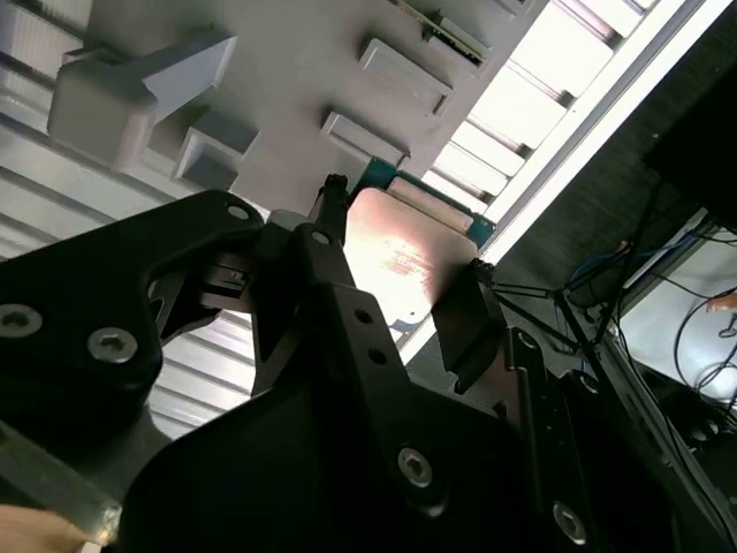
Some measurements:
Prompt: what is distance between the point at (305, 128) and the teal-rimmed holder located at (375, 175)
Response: Roughly 17.9 cm.

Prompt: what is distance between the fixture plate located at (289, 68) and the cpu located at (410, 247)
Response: Roughly 18.4 cm.

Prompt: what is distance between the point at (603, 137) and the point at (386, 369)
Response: Roughly 29.1 cm.

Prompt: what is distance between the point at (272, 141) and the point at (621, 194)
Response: Roughly 121.2 cm.

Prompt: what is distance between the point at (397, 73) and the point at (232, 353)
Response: Roughly 27.9 cm.

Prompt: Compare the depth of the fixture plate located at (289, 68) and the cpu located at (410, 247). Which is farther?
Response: The fixture plate.

